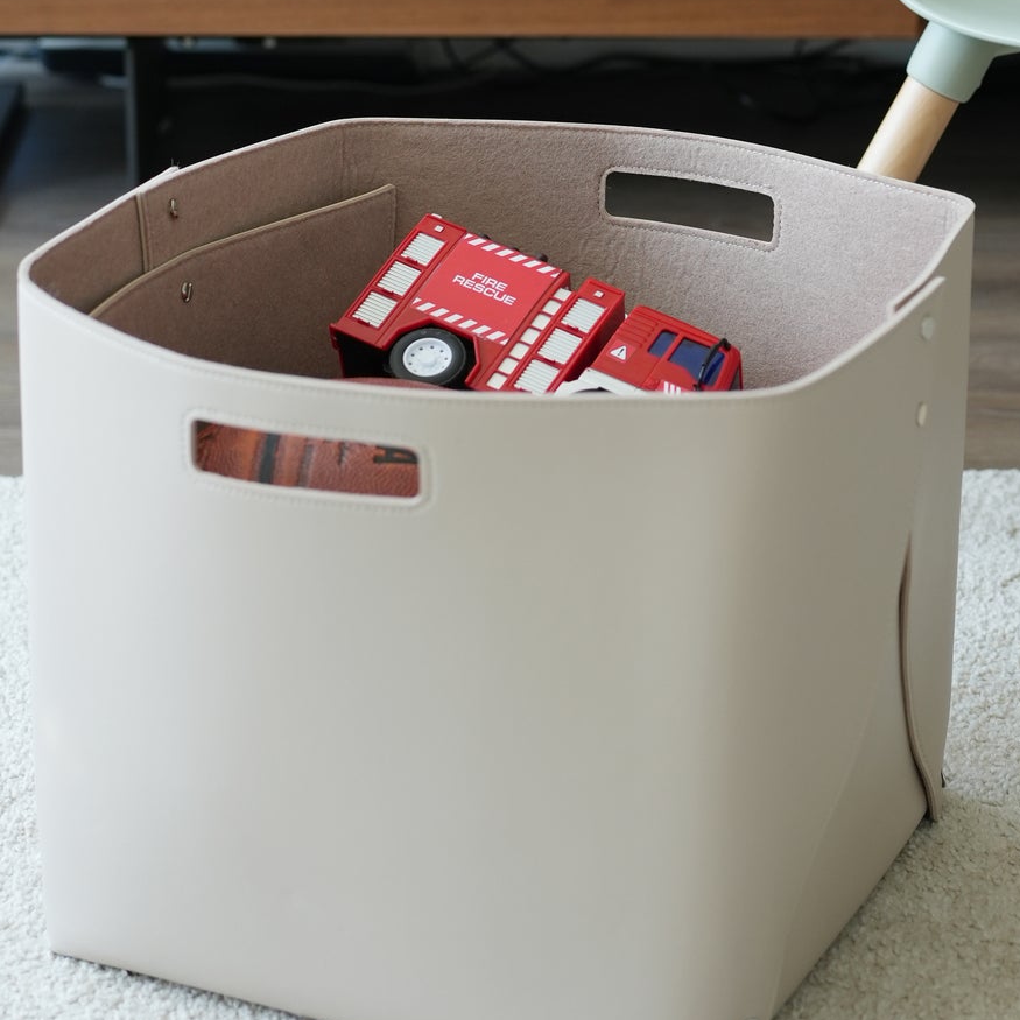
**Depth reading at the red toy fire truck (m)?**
1.42 m.

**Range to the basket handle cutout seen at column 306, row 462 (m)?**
1.30 m.

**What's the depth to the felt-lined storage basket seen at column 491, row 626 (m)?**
1.18 m.

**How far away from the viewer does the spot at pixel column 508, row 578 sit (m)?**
1.18 m.

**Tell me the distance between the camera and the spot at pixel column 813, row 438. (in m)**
1.19 m.

